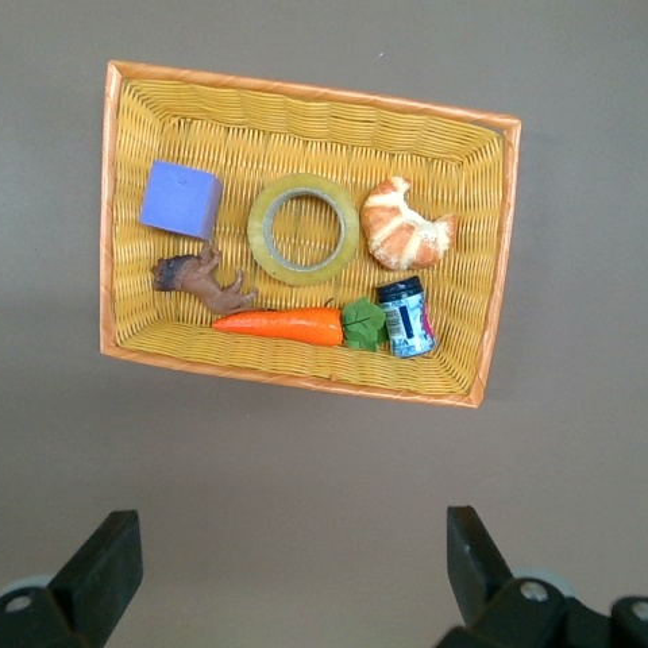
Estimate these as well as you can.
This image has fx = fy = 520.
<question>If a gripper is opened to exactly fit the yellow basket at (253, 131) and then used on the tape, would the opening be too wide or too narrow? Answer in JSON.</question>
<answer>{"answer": "too wide"}</answer>
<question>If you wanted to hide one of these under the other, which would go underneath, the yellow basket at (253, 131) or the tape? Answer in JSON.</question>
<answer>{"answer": "the tape"}</answer>
